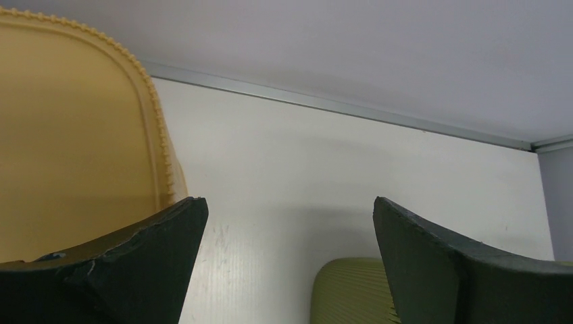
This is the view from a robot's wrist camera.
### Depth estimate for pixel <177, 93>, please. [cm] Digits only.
46.1

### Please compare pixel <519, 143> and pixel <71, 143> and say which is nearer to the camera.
pixel <71, 143>

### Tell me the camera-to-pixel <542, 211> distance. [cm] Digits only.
76.2

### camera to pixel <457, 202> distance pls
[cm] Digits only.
64.5

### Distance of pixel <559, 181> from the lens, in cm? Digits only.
77.9

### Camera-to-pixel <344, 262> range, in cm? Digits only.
44.6

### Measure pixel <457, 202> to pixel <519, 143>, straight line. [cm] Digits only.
33.3

